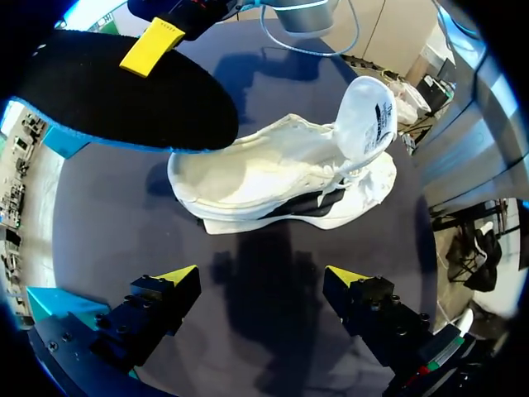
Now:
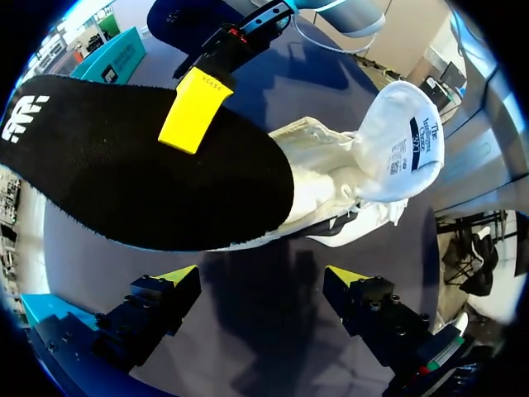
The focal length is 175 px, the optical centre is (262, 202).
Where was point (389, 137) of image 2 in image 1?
[362, 124]
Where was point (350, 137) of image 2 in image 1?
[330, 128]
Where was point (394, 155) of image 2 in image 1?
[367, 138]
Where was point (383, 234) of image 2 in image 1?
[376, 223]
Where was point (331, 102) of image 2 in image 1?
[323, 103]
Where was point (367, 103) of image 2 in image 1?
hidden
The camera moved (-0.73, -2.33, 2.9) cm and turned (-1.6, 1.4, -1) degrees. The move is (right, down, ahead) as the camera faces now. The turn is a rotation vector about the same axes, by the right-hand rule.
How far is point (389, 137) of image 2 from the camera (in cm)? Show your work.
In image 1: (362, 124)
Lens distortion: too large to triangulate
Depth ≈ 9.2 cm
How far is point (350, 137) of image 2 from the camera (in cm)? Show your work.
In image 1: (330, 128)
Lens distortion: too large to triangulate
Depth ≈ 12.2 cm
